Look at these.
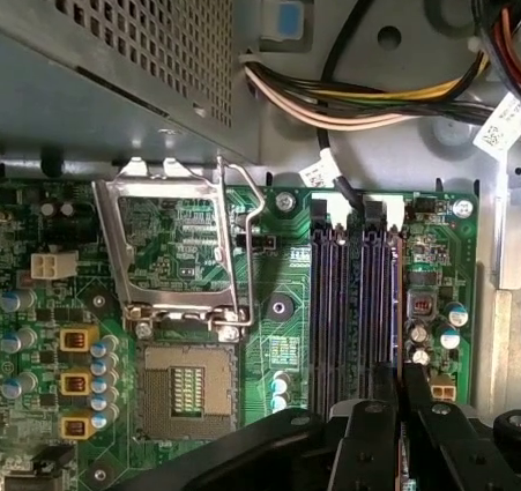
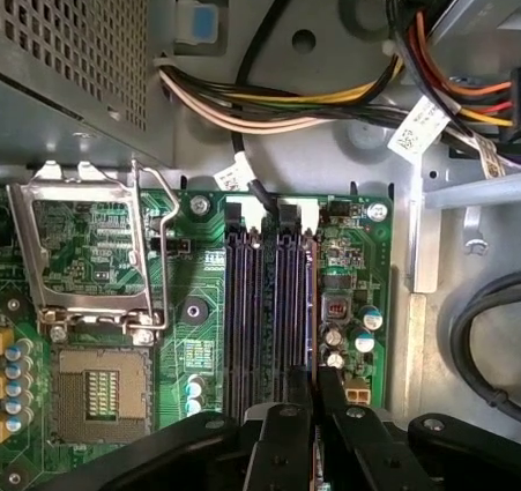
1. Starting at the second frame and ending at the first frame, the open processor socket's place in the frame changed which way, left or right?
right
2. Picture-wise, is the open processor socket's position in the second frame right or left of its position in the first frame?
left
